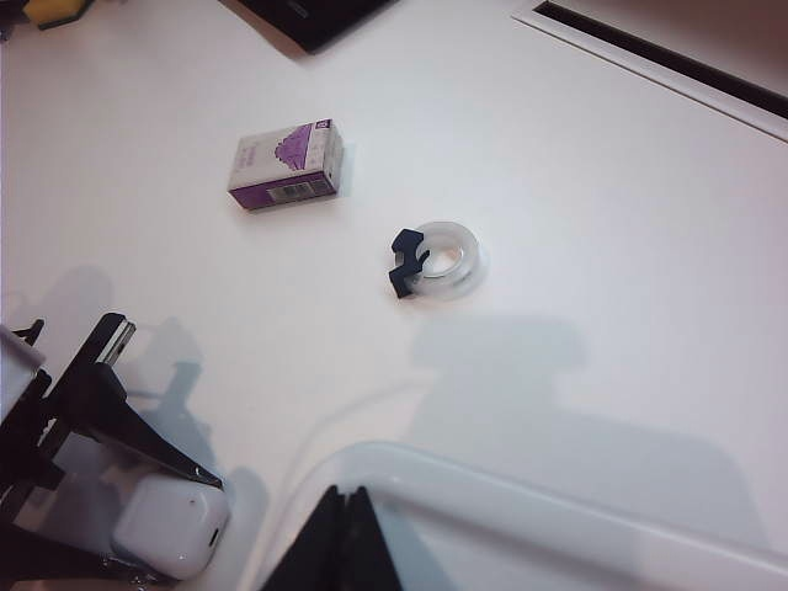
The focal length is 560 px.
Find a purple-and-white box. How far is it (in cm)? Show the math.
Pixel: (288, 165)
Opposite edges: (230, 178), (341, 153)
Apparent span = sqrt((341 - 230)^2 + (178 - 153)^2) = 114 px
Actual span ≈ 8.1 cm
Depth = focal length * actual span / apparent span = 560 * 8.1 / 114 = 39.8 cm
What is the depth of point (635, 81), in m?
0.37
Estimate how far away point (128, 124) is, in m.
0.55
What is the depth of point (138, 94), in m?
0.58
